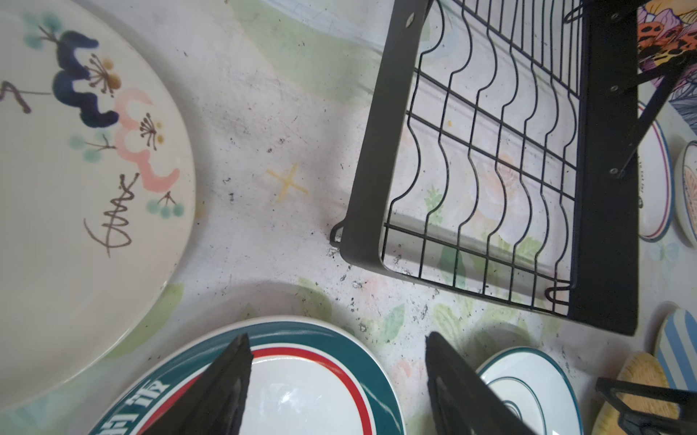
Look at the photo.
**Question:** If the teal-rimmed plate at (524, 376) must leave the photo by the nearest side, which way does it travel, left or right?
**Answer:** Right.

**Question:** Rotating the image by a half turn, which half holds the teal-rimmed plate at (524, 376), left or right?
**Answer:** Left.

